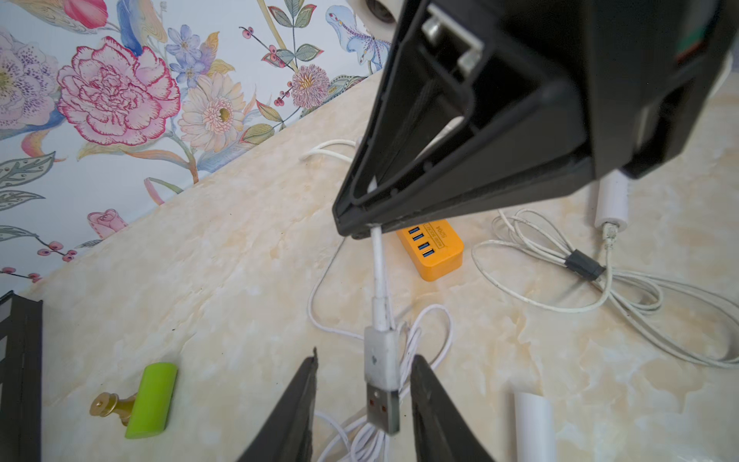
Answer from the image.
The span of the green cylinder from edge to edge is 3 centimeters.
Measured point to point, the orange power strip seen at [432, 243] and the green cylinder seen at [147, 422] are 32 centimeters apart.
